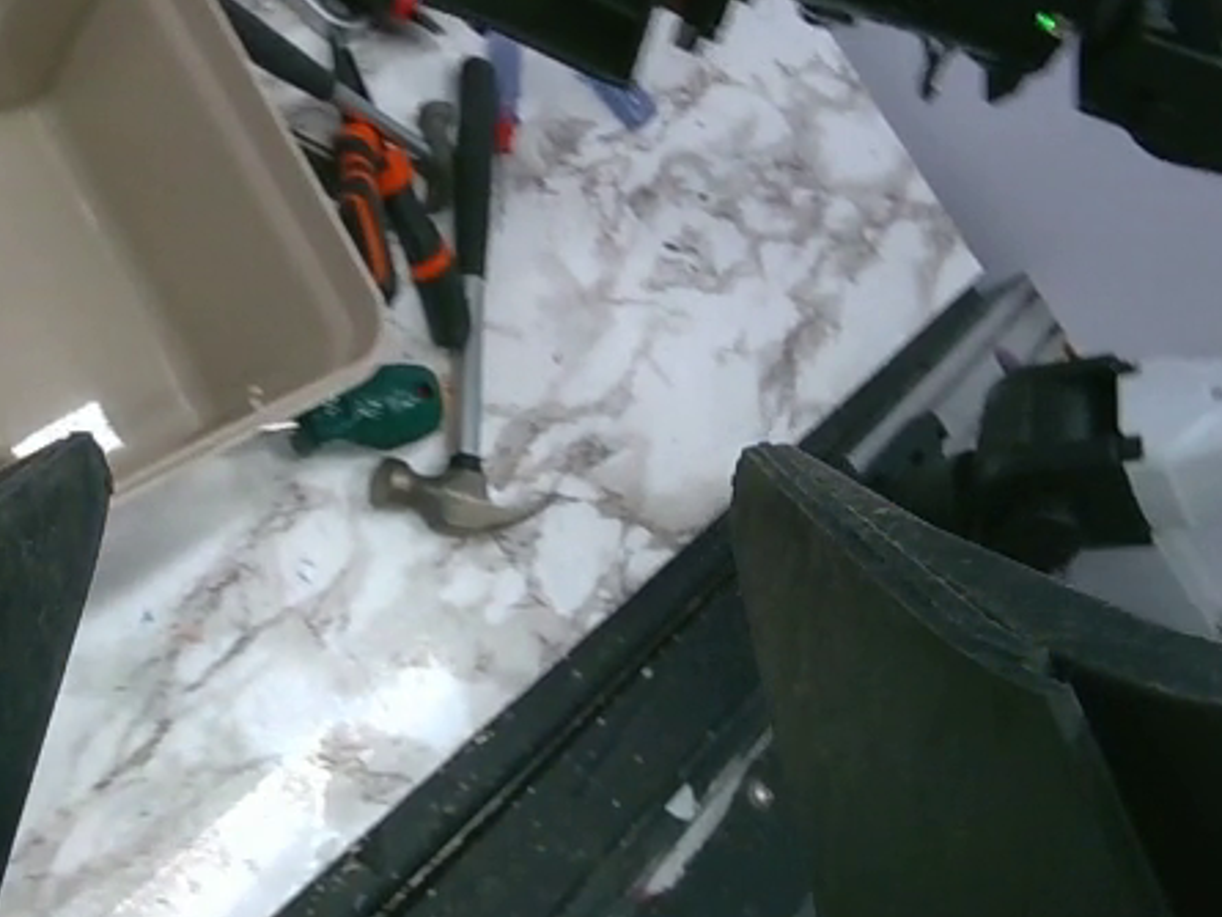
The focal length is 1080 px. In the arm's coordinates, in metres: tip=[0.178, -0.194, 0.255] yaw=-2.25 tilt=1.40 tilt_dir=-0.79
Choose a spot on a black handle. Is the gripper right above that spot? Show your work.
Black handle: at (476, 127)
Spot straight below the gripper: (21, 713)
Offset right in the picture ≈ 0.154 m
Offset up in the picture ≈ 0.279 m
Picture right, in the arm's axes = (cos(yaw), sin(yaw)) = (cos(-2.25), sin(-2.25)) = (-0.628, -0.778)
Picture up, in the arm's axes = (-sin(yaw), cos(yaw)) = (0.778, -0.628)
Move = offset right * picture right + offset up * picture up = 0.154 * (-0.628, -0.778) + 0.279 * (0.778, -0.628) = (0.120, -0.295) m
Goal = tip + move = (0.178, -0.194) + (0.120, -0.295) = (0.298, -0.489) m
Length of the move = sqrt(0.120^2 + (-0.295)^2) = 0.318 m
Lined up (within 0.02 m)? 0.318 >= 0.02, so no
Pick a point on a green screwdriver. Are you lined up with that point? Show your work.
Green screwdriver: at (391, 410)
Spot straight below the gripper: (21, 713)
Offset right in the picture ≈ 0.109 m
Offset up in the picture ≈ 0.116 m
Picture right, in the arm's axes = (cos(yaw), sin(yaw)) = (cos(-2.25), sin(-2.25)) = (-0.628, -0.778)
Picture up, in the arm's axes = (-sin(yaw), cos(yaw)) = (0.778, -0.628)
Move = offset right * picture right + offset up * picture up = 0.109 * (-0.628, -0.778) + 0.116 * (0.778, -0.628) = (0.022, -0.158) m
Goal = tip + move = (0.178, -0.194) + (0.022, -0.158) = (0.200, -0.352) m
Length of the move = sqrt(0.022^2 + (-0.158)^2) = 0.160 m
Lined up (within 0.02 m)? 0.160 >= 0.02, so no
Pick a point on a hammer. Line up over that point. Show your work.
Hammer: at (457, 506)
Spot straight below the gripper: (21, 713)
Offset right in the picture ≈ 0.147 m
Offset up in the picture ≈ 0.090 m
Picture right, in the arm's axes = (cos(yaw), sin(yaw)) = (cos(-2.25), sin(-2.25)) = (-0.628, -0.778)
Picture up, in the arm's axes = (-sin(yaw), cos(yaw)) = (0.778, -0.628)
Move = offset right * picture right + offset up * picture up = 0.147 * (-0.628, -0.778) + 0.090 * (0.778, -0.628) = (-0.022, -0.171) m
Goal = tip + move = (0.178, -0.194) + (-0.022, -0.171) = (0.156, -0.365) m
Length of the move = sqrt((-0.022)^2 + (-0.171)^2) = 0.172 m
Lined up to begin with (within 0.02 m)? 0.172 >= 0.02, so no
